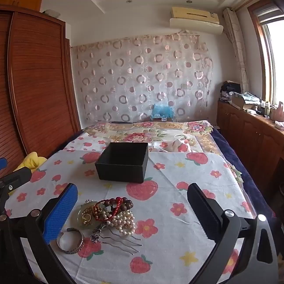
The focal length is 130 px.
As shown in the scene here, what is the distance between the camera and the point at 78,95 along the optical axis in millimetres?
2150

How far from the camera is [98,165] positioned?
33.5cm

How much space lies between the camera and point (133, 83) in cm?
202.3

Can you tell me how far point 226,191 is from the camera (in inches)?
11.00

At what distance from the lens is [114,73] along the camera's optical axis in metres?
1.959

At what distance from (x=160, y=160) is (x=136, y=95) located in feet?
6.120

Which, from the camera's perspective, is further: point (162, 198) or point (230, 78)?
point (230, 78)

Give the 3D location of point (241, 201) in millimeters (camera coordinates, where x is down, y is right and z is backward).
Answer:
(142, 248, -238)

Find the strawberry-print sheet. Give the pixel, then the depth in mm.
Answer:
[176,174], 363 mm

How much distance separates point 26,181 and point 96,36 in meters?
2.498

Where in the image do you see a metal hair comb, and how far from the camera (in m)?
[120,241], 0.194 m

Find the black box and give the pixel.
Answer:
(122, 161)

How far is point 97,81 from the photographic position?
2.035 metres

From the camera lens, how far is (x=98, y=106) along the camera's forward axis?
87.81 inches

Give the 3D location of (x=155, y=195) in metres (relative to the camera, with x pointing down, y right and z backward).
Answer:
(0.126, 0.034, -0.302)

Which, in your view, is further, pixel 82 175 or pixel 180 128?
pixel 180 128

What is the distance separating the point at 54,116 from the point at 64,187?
0.999 metres

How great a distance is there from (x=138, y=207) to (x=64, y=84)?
1.407 m

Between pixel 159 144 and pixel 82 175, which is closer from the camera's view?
pixel 82 175

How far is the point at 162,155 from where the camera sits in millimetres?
460
